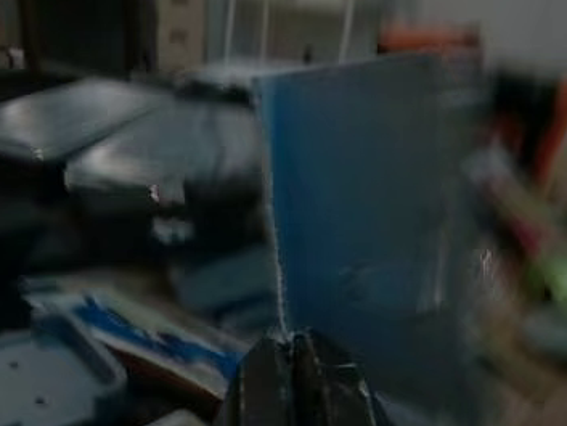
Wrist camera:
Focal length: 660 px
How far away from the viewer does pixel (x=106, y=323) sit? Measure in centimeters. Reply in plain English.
The z-distance from the camera to pixel (x=106, y=323) is 22.5 centimeters.
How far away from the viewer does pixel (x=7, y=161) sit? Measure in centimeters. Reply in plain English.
The z-distance from the camera to pixel (x=7, y=161) is 37.3 centimeters.
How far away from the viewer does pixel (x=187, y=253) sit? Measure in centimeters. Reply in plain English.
The z-distance from the camera to pixel (x=187, y=253) is 29.4 centimeters.
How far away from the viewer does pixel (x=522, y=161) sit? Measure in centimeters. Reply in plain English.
The z-distance from the camera to pixel (x=522, y=161) is 44.4 centimeters.
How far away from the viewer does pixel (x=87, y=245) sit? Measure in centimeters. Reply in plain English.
The z-distance from the camera to pixel (x=87, y=245) is 25.6 centimeters.
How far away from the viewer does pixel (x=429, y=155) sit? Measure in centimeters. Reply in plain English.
The z-distance from the camera to pixel (x=429, y=155) is 13.2 centimeters.
